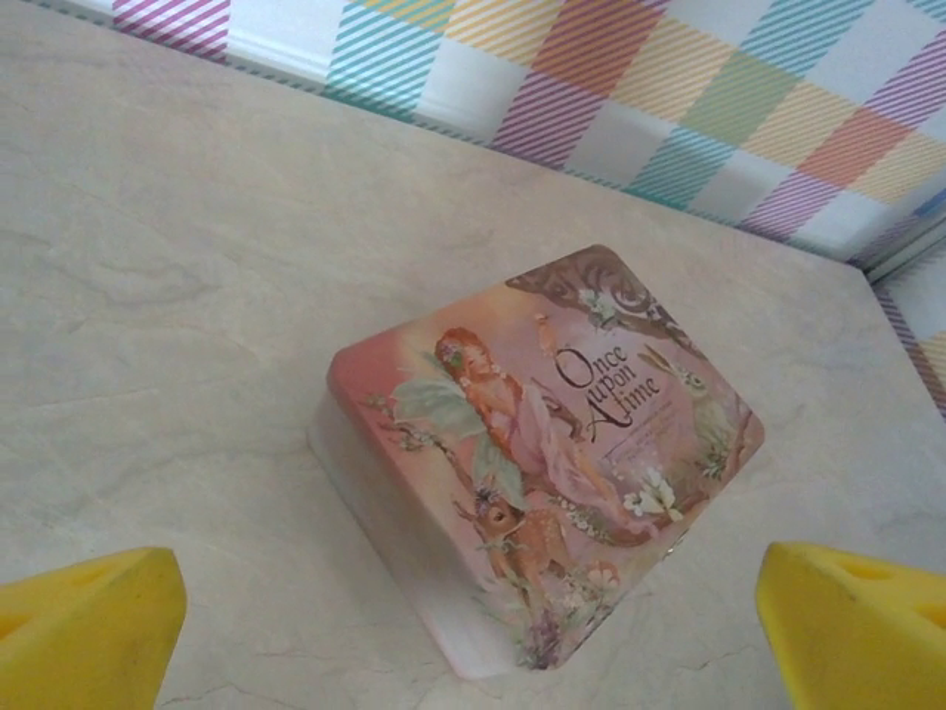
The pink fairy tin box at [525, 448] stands 3.4 in high.
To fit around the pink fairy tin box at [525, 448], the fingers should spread 6.9 in.
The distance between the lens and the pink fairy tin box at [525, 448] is 11.9 in.
